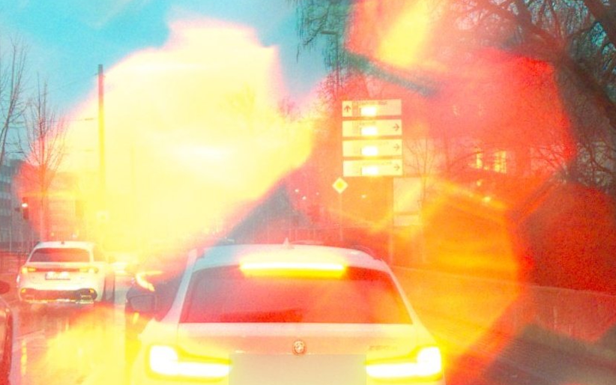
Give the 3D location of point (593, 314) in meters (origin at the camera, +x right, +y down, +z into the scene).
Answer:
(3.48, 1.42, 15.01)

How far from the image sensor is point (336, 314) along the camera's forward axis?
21.0 ft

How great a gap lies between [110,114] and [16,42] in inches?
1069

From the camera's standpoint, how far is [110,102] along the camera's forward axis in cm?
6078

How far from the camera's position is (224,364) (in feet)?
20.5

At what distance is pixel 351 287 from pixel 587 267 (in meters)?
13.2

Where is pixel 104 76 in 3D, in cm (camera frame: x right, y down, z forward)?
(-1033, -561, 6115)

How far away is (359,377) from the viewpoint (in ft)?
20.9

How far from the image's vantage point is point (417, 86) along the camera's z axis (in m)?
36.0

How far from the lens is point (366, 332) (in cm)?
638

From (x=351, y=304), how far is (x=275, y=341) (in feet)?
1.48

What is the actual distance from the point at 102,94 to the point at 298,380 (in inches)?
2196

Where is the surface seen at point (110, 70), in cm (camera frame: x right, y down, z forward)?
(-997, -585, 6077)

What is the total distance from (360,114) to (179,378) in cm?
3023

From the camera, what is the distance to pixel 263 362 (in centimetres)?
630

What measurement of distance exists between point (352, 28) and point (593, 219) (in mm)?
12015

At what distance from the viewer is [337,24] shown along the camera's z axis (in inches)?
1202

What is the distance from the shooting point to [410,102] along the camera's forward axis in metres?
36.1
